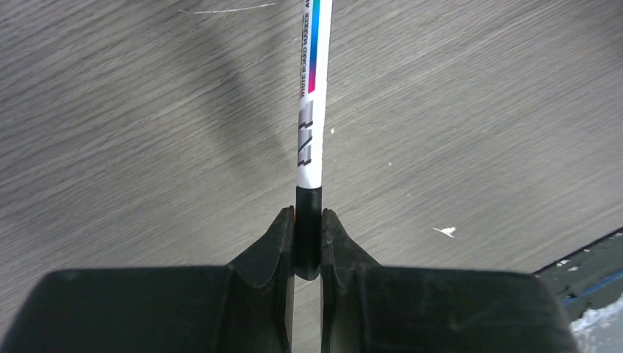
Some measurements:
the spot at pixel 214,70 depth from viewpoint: 6 in.
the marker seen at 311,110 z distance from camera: 4 in.
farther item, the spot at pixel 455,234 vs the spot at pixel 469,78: The spot at pixel 455,234.
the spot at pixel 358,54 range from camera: 7 in.
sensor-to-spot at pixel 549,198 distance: 10 in.
